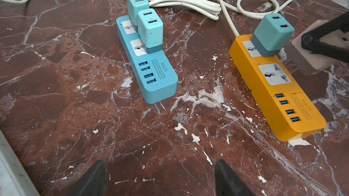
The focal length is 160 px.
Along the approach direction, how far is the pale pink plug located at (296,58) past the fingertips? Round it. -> 12 centimetres
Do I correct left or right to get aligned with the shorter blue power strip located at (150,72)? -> left
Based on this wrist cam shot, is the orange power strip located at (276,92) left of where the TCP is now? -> no
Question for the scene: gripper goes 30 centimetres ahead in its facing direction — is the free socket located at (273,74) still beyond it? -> no
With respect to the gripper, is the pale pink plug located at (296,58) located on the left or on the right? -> right
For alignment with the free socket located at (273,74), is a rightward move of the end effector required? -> yes
